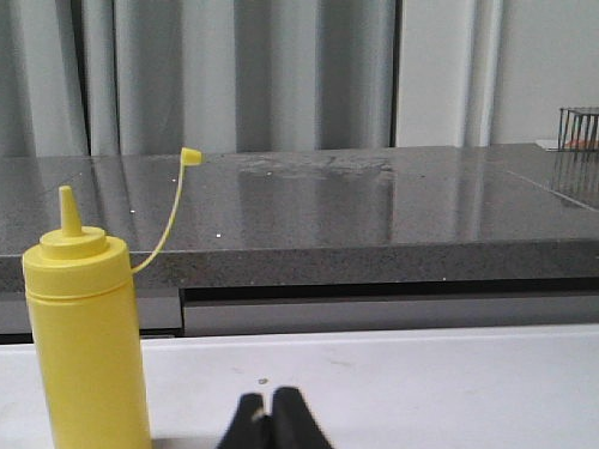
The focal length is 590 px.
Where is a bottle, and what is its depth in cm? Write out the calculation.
Pixel: (77, 272)
Endpoints: (36, 347), (138, 335)
Span in pixels = sqrt((138 - 36)**2 + (347 - 335)**2) = 103 px
Real span ~ 5.9 cm
Distance from the camera = focal length * real span / span in pixels = 590 * 5.9 / 103 = 33.8 cm
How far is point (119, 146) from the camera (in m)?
1.159
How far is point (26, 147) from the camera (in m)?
1.181
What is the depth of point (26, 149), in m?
1.181
